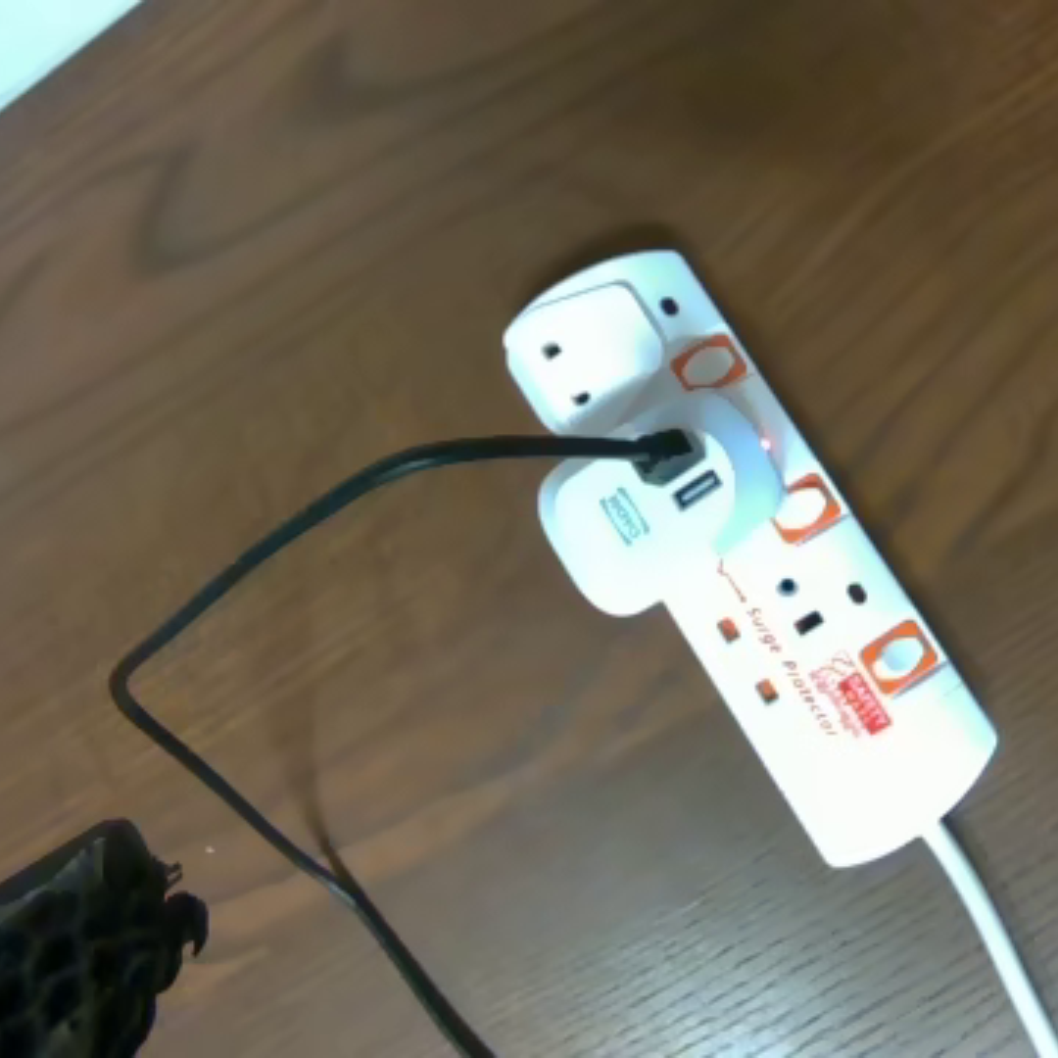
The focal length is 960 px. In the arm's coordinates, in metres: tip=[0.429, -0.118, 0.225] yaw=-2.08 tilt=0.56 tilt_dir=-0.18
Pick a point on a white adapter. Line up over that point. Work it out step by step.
White adapter: at (724, 539)
Spot straight below the gripper: (734, 700)
Offset right in the image: about 0.000 m
Offset up in the image: about 0.048 m
Image right, in the arm's axes = (cos(yaw), sin(yaw)) = (cos(-2.08), sin(-2.08)) = (-0.487, -0.873)
Image up, in the arm's axes = (-sin(yaw), cos(yaw)) = (0.873, -0.487)
Move = offset right * image right + offset up * image up = 0.000 * (-0.487, -0.873) + 0.048 * (0.873, -0.487) = (0.042, -0.023) m
Goal = tip + move = (0.429, -0.118) + (0.042, -0.023) = (0.471, -0.141) m
Distance to move = sqrt(0.042^2 + (-0.023)^2) = 0.048 m
Lined up already (within 0.02 m)? 0.048 >= 0.02, so no
